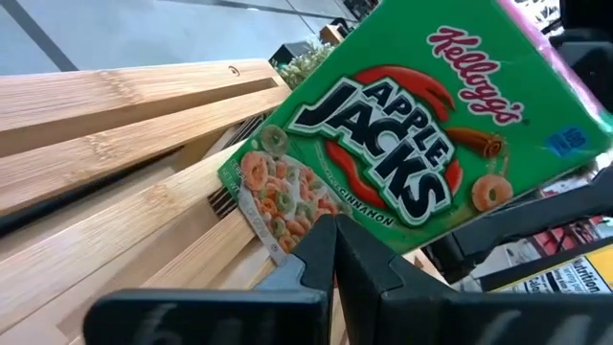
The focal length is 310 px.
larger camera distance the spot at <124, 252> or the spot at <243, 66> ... spot at <243, 66>
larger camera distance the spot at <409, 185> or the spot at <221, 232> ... spot at <221, 232>
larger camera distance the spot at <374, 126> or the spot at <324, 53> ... spot at <324, 53>
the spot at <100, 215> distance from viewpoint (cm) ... 10
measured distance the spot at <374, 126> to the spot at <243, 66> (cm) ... 15
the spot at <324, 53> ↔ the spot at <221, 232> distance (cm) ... 21
